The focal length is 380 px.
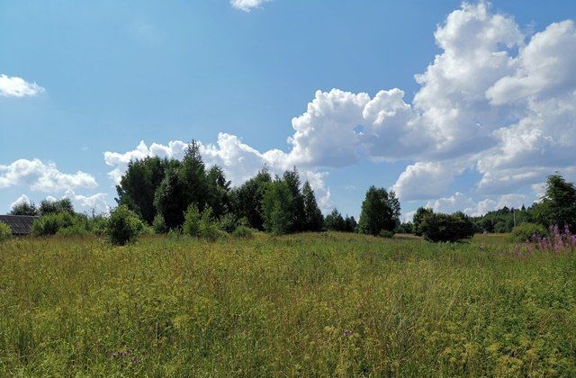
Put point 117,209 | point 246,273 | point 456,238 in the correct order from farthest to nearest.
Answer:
point 456,238
point 117,209
point 246,273

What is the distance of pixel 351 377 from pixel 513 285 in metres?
4.49

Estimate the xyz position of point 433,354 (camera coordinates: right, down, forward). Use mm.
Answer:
(1637, 1859, 4312)

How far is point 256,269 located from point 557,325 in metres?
5.17

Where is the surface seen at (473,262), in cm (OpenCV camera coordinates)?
(535, 211, 1102)

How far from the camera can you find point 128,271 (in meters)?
7.32

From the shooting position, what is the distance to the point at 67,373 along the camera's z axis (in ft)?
12.3

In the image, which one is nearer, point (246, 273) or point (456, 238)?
point (246, 273)

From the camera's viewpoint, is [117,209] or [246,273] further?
[117,209]

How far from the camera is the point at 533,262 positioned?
32.2 ft

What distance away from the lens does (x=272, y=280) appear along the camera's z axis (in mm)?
7156

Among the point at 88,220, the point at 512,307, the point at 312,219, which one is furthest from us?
the point at 312,219

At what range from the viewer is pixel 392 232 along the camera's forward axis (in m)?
56.9

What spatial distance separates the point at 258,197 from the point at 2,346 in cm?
6089

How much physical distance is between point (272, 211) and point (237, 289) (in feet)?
119

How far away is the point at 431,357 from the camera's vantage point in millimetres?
4188

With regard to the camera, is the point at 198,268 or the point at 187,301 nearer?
the point at 187,301

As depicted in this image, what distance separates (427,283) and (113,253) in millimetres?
7723

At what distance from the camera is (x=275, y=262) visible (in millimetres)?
9125

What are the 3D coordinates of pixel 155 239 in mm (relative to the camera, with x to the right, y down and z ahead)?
(-6959, 2666, 20078)

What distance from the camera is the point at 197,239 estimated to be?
17938mm

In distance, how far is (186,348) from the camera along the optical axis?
427 centimetres

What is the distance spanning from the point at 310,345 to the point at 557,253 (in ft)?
29.6
